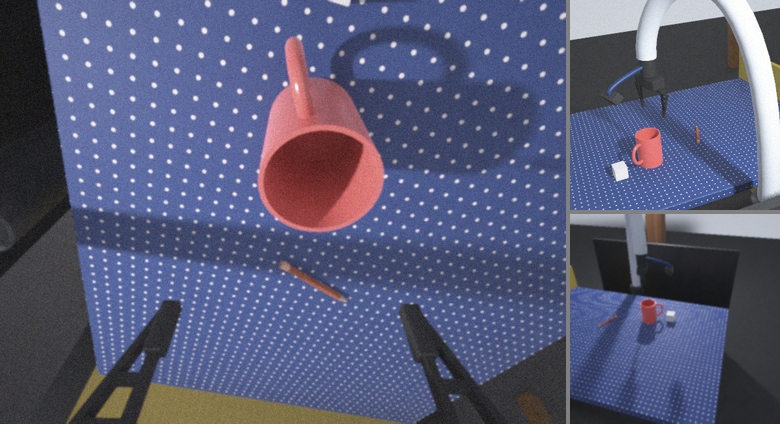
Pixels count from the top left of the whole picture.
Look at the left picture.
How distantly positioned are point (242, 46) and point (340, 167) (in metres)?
0.121

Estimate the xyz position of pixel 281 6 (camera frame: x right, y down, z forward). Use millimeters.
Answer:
(-1, -145, 207)

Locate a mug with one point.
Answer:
(316, 160)

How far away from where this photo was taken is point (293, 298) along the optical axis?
16.18 inches

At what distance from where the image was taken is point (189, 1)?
8.15 inches

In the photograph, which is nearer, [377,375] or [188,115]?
[188,115]

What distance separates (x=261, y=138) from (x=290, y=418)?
0.618 meters

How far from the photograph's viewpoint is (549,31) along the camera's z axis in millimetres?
211

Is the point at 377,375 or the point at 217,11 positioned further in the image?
the point at 377,375

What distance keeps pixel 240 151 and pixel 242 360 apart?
1.349 feet

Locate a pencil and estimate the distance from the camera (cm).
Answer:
(311, 281), 37.5 cm

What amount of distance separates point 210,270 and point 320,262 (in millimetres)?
142

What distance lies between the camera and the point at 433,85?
0.775 feet

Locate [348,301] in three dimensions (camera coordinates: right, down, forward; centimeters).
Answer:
(9.2, 12.4, 41.1)

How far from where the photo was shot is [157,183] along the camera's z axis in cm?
30.2

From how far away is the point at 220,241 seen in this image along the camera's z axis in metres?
0.349

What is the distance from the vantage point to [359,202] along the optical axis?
0.198m

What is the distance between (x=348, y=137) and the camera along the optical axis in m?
0.260

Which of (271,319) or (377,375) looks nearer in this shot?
(271,319)
